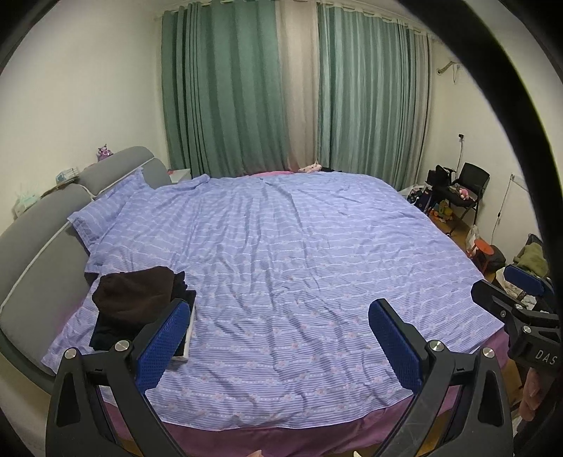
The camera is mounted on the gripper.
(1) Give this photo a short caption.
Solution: Gripper view of a bedroom
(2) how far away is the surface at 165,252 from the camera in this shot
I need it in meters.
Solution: Roughly 0.719 m.
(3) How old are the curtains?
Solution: The photo doesn't show how old the curtains are, so I can't tell.
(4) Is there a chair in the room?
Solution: Yes, there is a black chair on the right side of the room.
